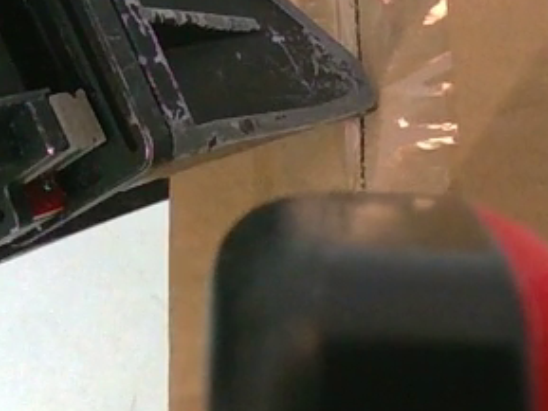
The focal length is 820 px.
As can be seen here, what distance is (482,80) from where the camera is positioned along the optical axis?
0.195 m

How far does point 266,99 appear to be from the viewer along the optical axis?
0.569ft

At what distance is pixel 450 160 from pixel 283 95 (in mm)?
44

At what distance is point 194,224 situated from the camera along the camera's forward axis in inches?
8.00

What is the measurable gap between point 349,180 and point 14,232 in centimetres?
8.0

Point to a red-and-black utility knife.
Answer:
(380, 383)

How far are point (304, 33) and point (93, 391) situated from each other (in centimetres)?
18.7

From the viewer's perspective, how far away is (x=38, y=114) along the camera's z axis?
133 mm

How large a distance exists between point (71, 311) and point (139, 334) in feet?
0.096

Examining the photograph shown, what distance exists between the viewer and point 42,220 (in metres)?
0.155

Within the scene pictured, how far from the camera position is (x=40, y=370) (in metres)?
0.328

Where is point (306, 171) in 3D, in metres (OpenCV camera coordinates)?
(0.008, -0.008, 0.199)

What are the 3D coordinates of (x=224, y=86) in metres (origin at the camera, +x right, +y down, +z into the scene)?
(-0.009, -0.023, 0.167)

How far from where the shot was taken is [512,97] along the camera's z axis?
19.2 centimetres

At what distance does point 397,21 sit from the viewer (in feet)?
0.667
